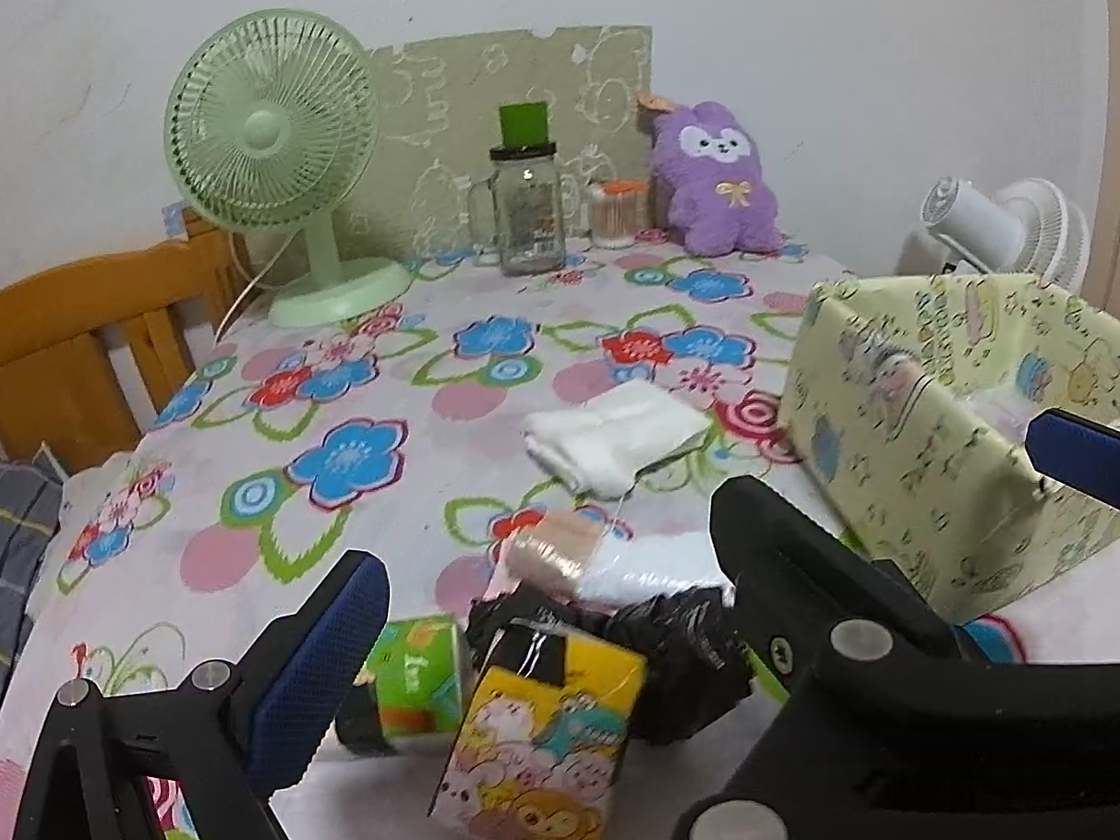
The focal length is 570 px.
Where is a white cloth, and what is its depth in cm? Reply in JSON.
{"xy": [598, 443], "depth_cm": 28.4}
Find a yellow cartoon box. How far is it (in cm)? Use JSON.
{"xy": [536, 751], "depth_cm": 14.1}
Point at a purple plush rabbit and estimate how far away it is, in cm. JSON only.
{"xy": [721, 206], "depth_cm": 61.2}
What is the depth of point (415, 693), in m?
0.168
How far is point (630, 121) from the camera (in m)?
0.678
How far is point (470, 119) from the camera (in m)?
0.630
